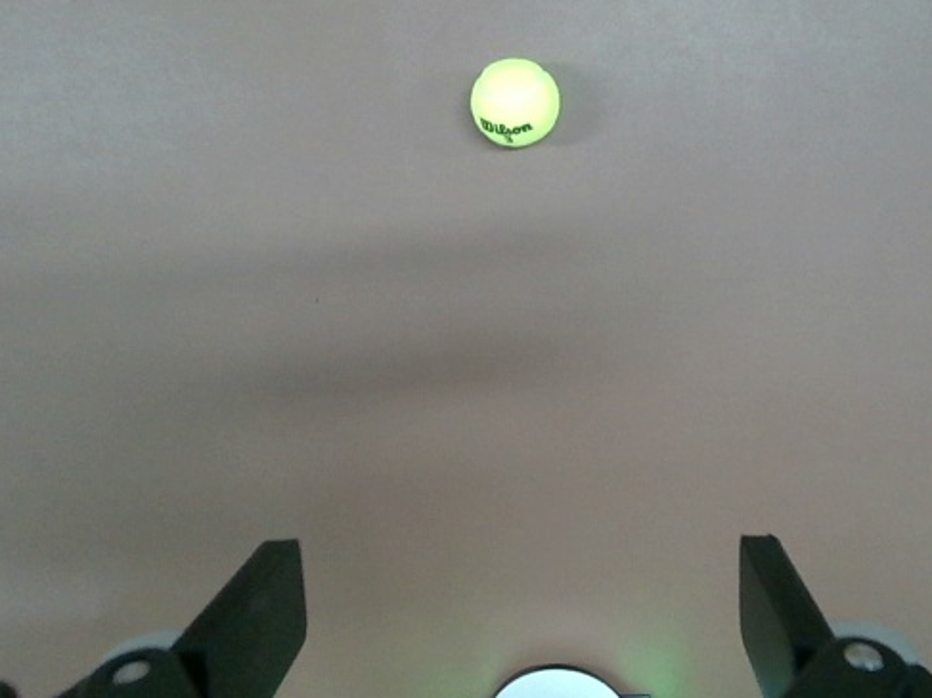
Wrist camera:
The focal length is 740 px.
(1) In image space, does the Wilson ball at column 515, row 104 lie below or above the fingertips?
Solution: above
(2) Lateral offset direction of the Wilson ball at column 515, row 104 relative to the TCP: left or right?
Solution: left
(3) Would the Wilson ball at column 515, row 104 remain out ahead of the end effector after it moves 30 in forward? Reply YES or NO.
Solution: NO
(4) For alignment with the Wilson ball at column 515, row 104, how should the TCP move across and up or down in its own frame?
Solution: left 1.0 in / up 5.7 in
